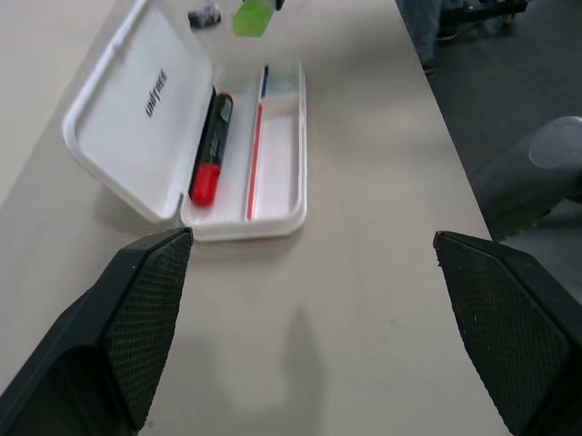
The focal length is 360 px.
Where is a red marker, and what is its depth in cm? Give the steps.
Location: (211, 153)
Endpoints: (200, 147), (224, 152)
Size in the image = sqrt((224 - 200)^2 + (152 - 147)^2) = 25 px
Actual size: about 1.7 cm
Depth = focal length * actual size / size in the image = 360 * 1.7 / 25 = 24.5 cm
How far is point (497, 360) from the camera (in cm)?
7.3
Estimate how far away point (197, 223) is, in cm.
23.8
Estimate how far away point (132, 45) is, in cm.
22.3
